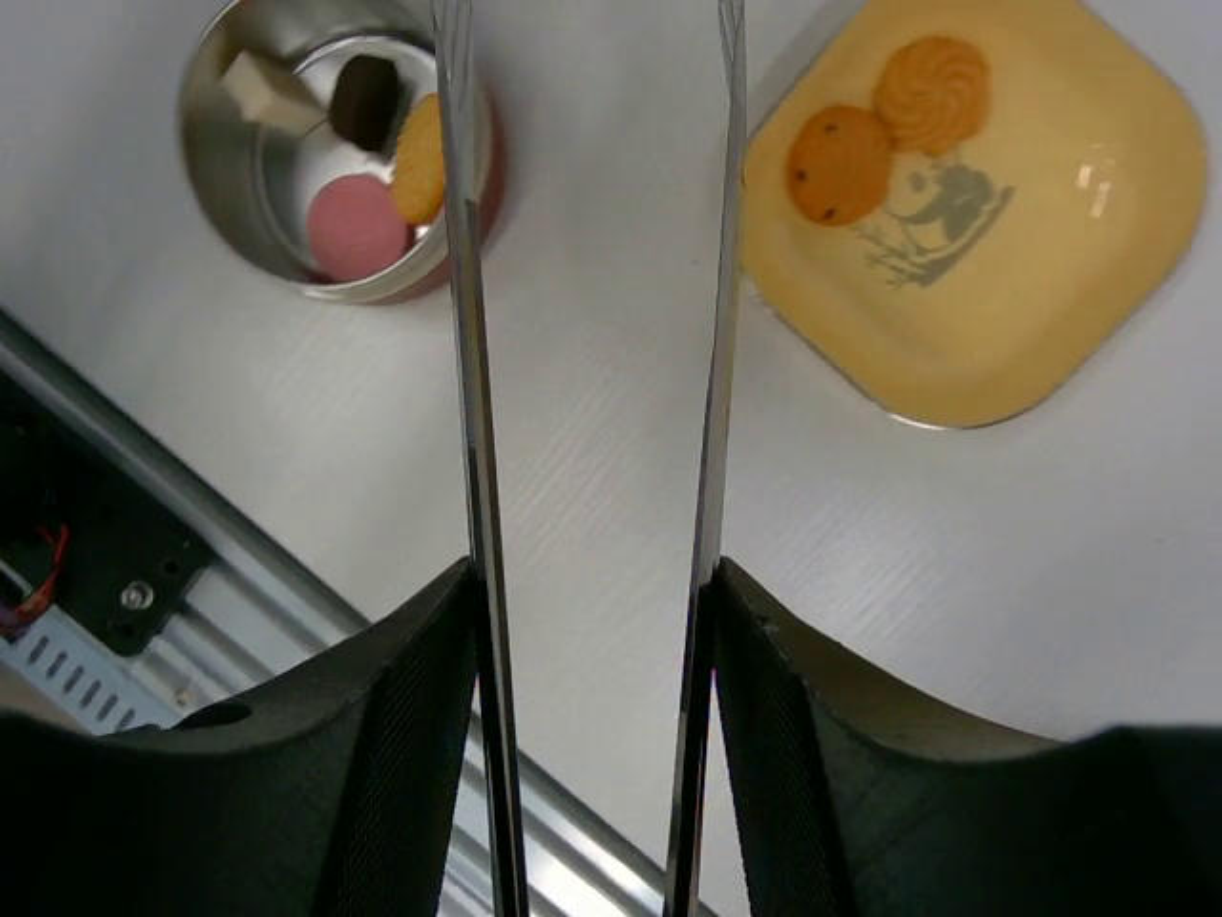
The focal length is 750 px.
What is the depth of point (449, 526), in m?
0.33
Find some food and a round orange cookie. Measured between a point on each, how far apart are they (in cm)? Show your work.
Food: at (417, 186), depth ≈ 29.0 cm
Round orange cookie: at (837, 170), depth ≈ 28.2 cm
Gap in the image plane ≈ 16.1 cm
Depth gap = 29.0 - 28.2 = 0.8 cm
Straight-line distance = √(gap in the image plane² + depth gap²) = √(16.1² + 0.8²) = 16.1 cm
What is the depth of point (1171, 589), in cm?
30.3
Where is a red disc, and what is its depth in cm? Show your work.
Pixel: (358, 234)
Opposite edges: (312, 250), (392, 206)
Apparent size = √((392 - 312)² + (250 - 206)²) = 91 px
Physical size ≈ 3.8 cm
Distance = focal length · physical size / apparent size = 750 · 3.8 / 91 = 31.3 cm
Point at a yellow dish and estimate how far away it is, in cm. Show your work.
Pixel: (1012, 249)
Opposite edges: (816, 61), (1119, 323)
Apparent size = √((1119 - 816)² + (323 - 61)²) = 401 px
Physical size ≈ 14.4 cm
Distance = focal length · physical size / apparent size = 750 · 14.4 / 401 = 26.9 cm
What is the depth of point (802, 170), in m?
0.28
